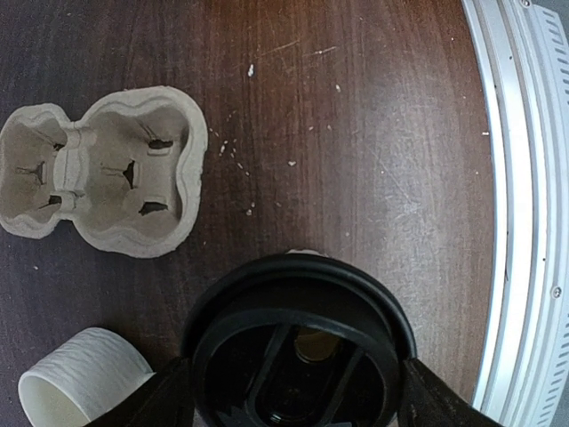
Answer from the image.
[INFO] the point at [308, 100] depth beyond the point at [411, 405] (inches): 4.7
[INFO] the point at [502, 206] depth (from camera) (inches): 7.6
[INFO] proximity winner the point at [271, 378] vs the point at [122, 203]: point at [271, 378]
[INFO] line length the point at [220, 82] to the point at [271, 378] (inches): 7.7
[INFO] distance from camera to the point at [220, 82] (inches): 7.9
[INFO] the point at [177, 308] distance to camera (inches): 8.3
